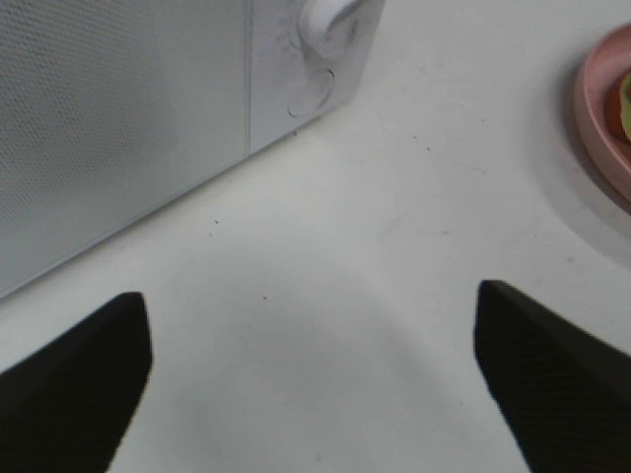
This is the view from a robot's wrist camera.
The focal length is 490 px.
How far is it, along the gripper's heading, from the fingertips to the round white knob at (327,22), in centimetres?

14 centimetres.

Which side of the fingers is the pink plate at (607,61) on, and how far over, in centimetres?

Right 24 centimetres.

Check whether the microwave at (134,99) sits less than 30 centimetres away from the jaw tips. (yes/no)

Yes.

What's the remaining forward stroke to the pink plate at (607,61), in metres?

0.31 metres.

